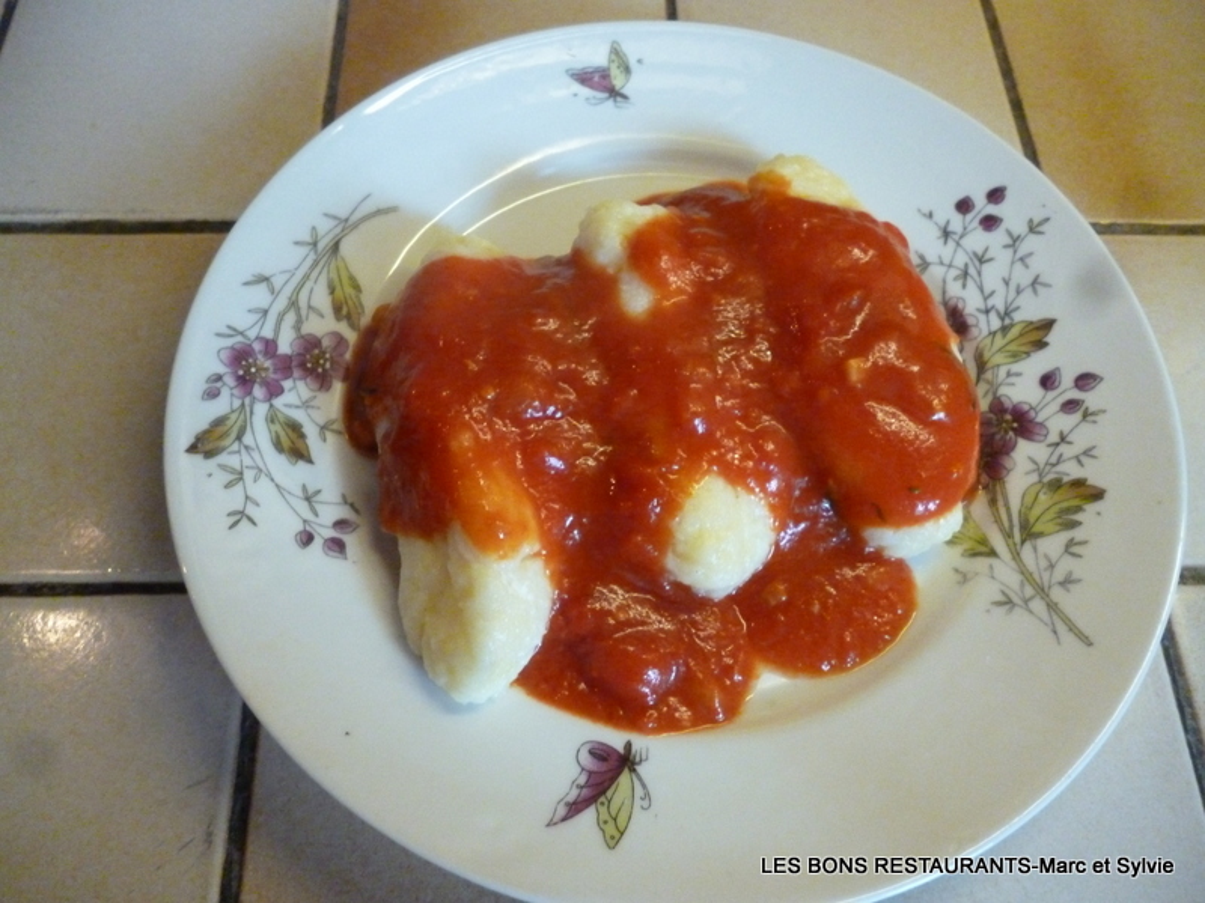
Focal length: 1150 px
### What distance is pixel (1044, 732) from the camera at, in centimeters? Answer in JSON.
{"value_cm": 26.2}

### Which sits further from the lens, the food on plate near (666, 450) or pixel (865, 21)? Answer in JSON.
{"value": "pixel (865, 21)"}

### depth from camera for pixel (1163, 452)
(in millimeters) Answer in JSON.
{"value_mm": 289}

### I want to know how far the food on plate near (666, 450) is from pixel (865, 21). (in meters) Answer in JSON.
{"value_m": 0.207}

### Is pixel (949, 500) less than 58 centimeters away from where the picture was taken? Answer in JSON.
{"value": true}

